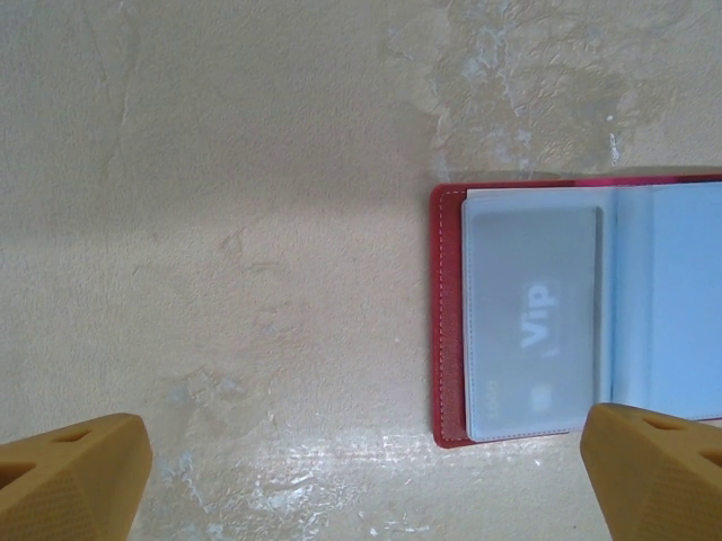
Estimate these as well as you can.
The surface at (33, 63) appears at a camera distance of 151 millimeters.
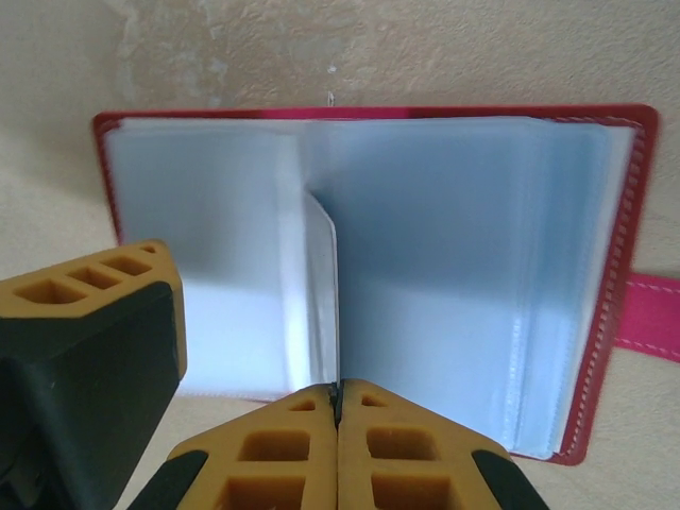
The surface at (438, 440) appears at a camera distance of 66 millimeters.
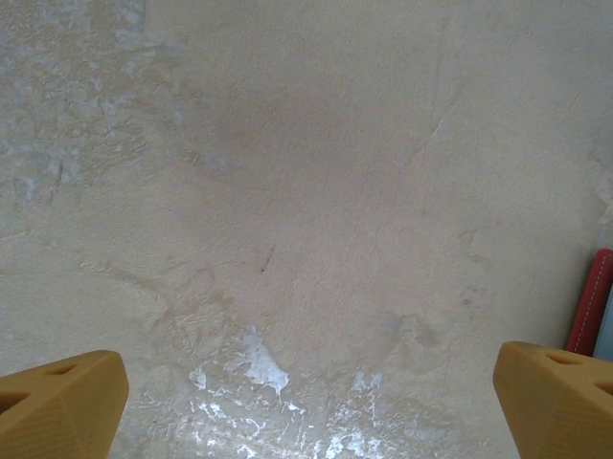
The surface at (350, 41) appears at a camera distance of 188 millimeters.
